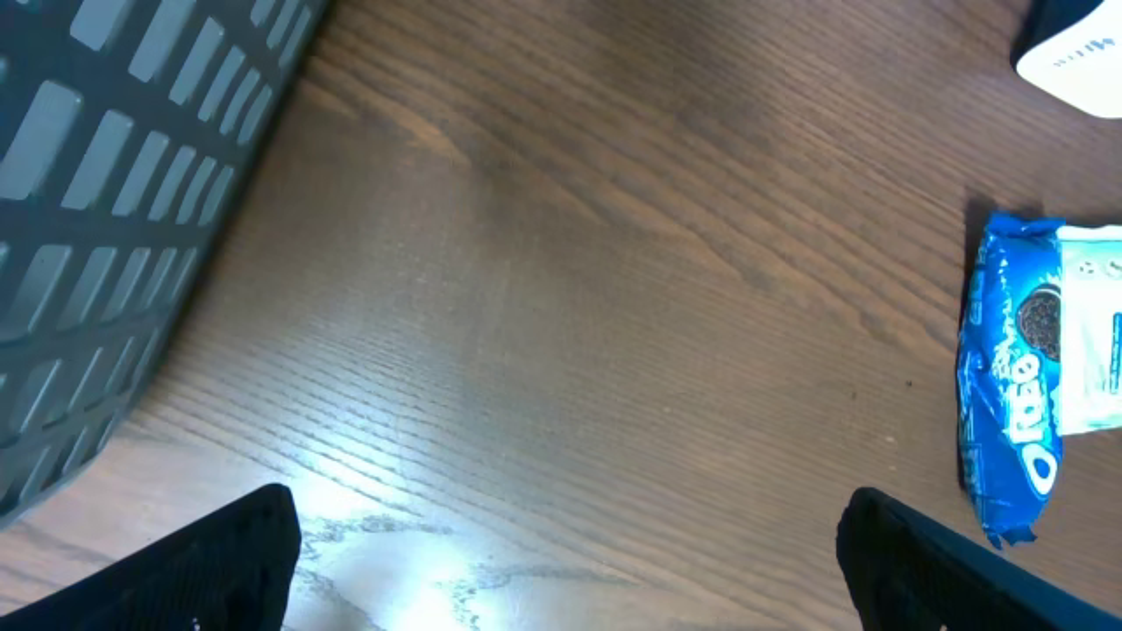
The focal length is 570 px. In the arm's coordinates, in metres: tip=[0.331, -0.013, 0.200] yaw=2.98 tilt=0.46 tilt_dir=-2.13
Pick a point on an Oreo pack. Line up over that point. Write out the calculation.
Oreo pack: at (1015, 404)
Where the gripper would land: (487, 368)
Offset right in the image ≈ 0.311 m
Offset up in the image ≈ -0.021 m
Image right, in the arm's axes = (cos(yaw), sin(yaw)) = (cos(2.98), sin(2.98)) = (-0.987, 0.161)
Image up, in the arm's axes = (-sin(yaw), cos(yaw)) = (-0.161, -0.987)
Move = offset right · image right + offset up · image up = 0.311 · (-0.987, 0.161) + (-0.021) · (-0.161, -0.987) = (-0.304, 0.071) m
New position = tip + move = (0.331, -0.013) + (-0.304, 0.071) = (0.027, 0.058) m
Distance to move = √((-0.304)² + 0.071²) = 0.312 m
Lined up before the move (within 0.02 m)? 0.312 ≥ 0.02, so no
